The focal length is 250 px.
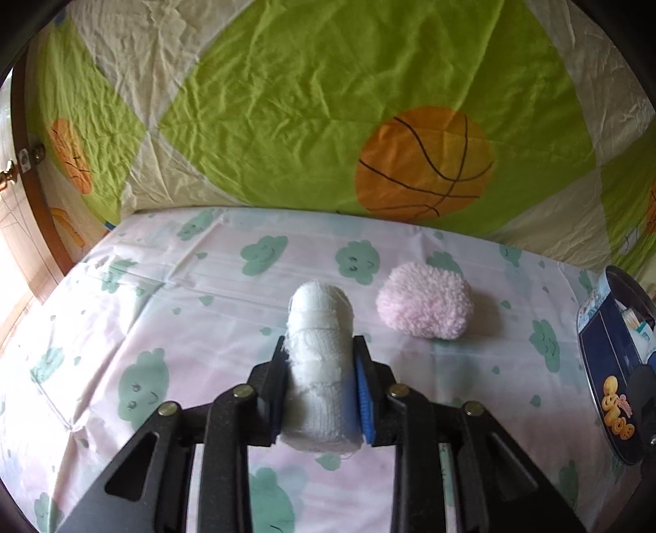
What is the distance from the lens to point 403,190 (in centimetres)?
24.4

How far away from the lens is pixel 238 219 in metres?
0.301

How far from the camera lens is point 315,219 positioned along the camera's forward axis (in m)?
0.293

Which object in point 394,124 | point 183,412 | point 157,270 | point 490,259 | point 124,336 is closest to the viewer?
point 183,412

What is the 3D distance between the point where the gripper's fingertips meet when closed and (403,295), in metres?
0.074

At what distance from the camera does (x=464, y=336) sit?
0.582 feet

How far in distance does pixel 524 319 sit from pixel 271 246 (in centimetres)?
27.8

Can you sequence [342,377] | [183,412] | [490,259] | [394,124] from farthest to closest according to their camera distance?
[490,259], [394,124], [342,377], [183,412]

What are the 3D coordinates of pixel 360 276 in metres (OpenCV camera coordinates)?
(0.037, -0.004, 0.231)

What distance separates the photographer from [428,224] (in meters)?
0.281

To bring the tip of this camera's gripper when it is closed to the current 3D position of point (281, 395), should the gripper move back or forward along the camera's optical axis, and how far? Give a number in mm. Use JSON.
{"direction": "back", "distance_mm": 45}

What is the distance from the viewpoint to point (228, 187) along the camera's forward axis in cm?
27.4

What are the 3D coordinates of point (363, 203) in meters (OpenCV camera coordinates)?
(0.049, -0.086, 0.270)

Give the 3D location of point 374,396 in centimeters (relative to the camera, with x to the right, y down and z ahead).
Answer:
(1.9, 4.0, 7.8)

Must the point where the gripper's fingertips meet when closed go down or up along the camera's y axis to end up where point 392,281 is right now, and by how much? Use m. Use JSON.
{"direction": "up", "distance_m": 0.034}

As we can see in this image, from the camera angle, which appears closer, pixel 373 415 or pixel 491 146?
pixel 373 415

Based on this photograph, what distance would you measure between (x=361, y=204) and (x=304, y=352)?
0.702 ft

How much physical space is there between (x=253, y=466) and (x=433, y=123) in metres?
0.296

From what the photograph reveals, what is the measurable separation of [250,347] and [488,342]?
7.50 inches

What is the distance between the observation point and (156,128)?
0.210m

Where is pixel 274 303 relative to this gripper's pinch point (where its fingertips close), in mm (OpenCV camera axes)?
(-38, -16, 72)

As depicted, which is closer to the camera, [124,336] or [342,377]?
[342,377]

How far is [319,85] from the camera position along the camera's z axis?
0.568ft

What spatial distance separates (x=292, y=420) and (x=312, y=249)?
0.198 meters

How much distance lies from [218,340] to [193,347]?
0.068ft

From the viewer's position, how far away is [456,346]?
0.561 ft

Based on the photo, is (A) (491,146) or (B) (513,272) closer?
(A) (491,146)
